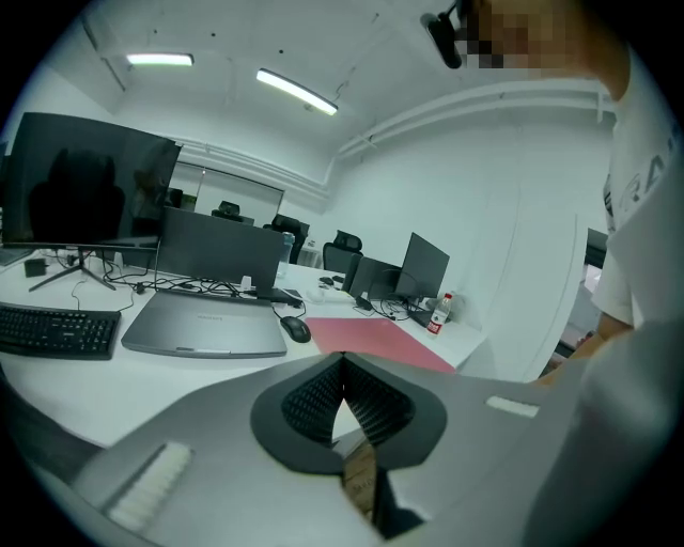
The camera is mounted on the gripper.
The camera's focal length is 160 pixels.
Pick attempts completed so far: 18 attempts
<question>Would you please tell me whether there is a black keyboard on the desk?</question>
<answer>Yes, there is a black keyboard on the left side of the desk.</answer>
<question>How far are the surface at column 231, row 161 and the mat near column 369, row 341 from each other? No need to be exact. Reply in plain English.</question>
<answer>About 3.9 m.</answer>
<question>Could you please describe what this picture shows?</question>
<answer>A wide-angle view past a gripper's dark jaws shows a white office with desks, monitors, a closed laptop, a keyboard and a reddish mat, with a person in a white shirt at the right.</answer>
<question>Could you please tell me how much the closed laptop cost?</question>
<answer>I'm sorry, but the photo doesn't show what the laptop cost.</answer>
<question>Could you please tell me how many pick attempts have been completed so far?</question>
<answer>18 attempts</answer>
